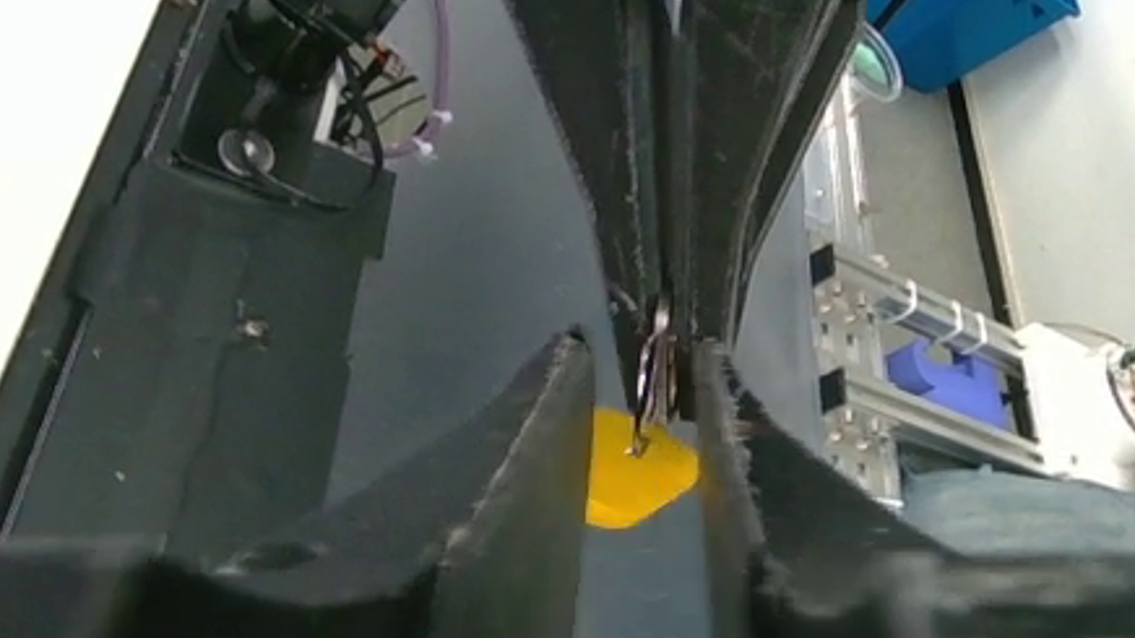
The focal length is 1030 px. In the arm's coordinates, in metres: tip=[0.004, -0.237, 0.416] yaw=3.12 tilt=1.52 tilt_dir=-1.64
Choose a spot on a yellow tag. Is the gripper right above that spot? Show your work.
Yellow tag: pixel (631, 488)
Going straight down, the gripper lands at: (639, 358)
Offset right in the image ~ 0.008 m
Offset up in the image ~ -0.014 m
Image right, in the arm's axes = (cos(yaw), sin(yaw)) = (cos(3.12), sin(3.12)) = (-1.000, 0.022)
Image up, in the arm's axes = (-sin(yaw), cos(yaw)) = (-0.022, -1.000)
Move = offset right * image right + offset up * image up = 0.008 * (-1.000, 0.022) + (-0.014) * (-0.022, -1.000) = (-0.008, 0.014) m
Goal = tip + move = (0.004, -0.237) + (-0.008, 0.014) = (-0.004, -0.223) m
Length of the move = sqrt((-0.008)**2 + 0.014**2) = 0.016 m
Lined up (within 0.02 m)? 0.016 < 0.02, so yes
